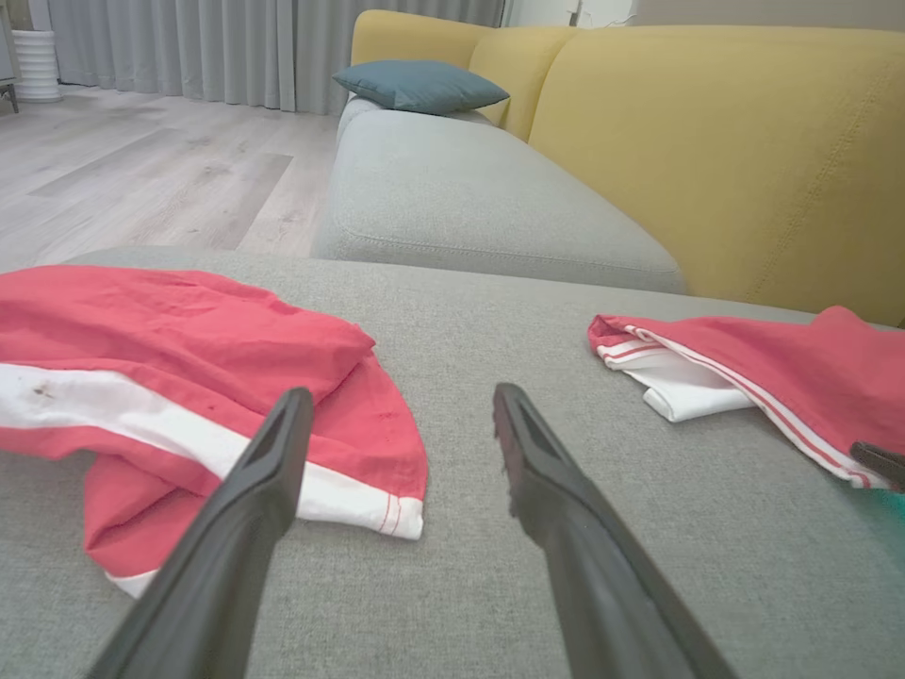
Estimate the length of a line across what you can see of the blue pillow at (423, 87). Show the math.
Actual span ≈ 55.4 cm
Edges: (345, 87), (499, 87)
Apparent span = 499 - 345 = 154 px
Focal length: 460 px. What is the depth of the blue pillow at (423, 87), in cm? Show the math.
Depth = focal length · actual span / apparent span = 460 · 55.4 / 154 = 165.5 cm
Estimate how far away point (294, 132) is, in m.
2.734
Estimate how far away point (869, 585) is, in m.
0.209
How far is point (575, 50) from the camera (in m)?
1.266
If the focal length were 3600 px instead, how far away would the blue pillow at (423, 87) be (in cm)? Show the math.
Depth = focal length · actual span / apparent span = 3600 · 55.4 / 154 = 1295.1 cm
